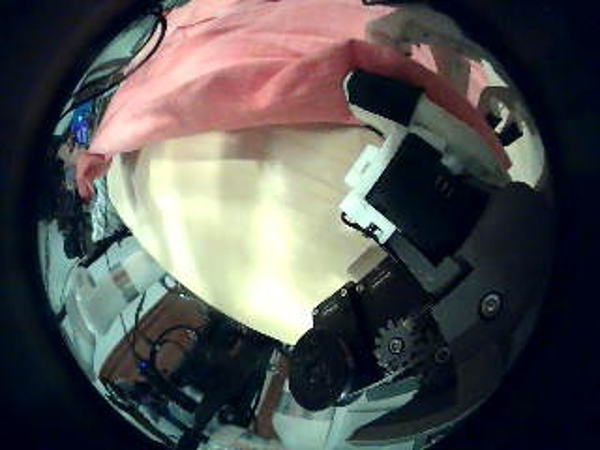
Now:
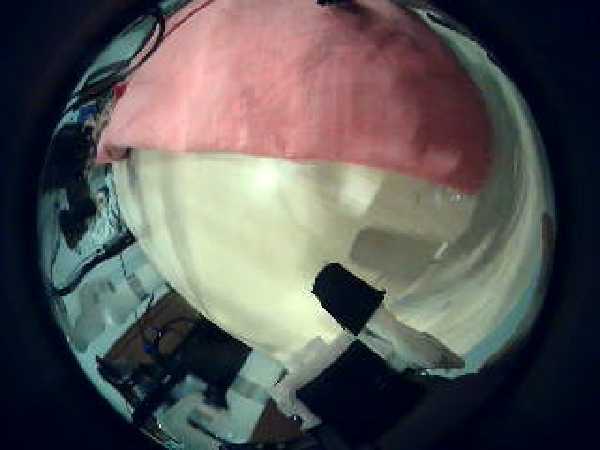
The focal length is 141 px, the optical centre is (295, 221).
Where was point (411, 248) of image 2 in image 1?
out of view
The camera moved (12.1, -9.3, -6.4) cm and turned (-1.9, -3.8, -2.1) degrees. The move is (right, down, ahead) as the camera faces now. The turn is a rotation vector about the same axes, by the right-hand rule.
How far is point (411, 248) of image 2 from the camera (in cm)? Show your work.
Match in image 1: out of view, so can't triangulate
Estimated depth ≈ 6.1 cm
